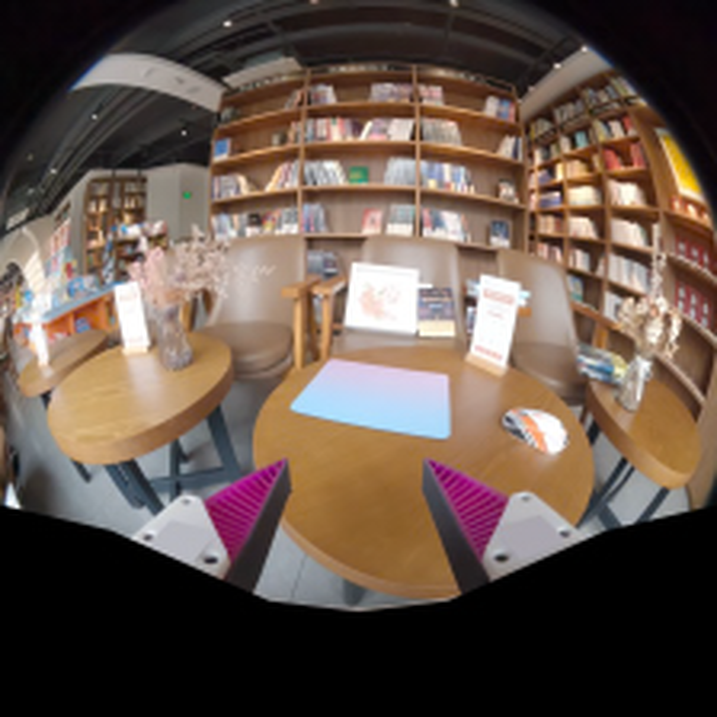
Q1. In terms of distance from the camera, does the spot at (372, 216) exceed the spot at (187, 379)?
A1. Yep

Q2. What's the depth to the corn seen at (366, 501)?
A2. I can't tell, because I don't see any corn.

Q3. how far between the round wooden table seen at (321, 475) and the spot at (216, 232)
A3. 2.35 meters

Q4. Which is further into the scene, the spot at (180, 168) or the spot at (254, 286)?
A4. The spot at (180, 168)

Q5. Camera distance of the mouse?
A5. 0.37 meters

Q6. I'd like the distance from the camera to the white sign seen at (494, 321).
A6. 0.58 meters

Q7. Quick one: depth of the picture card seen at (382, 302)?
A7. 1.13 meters

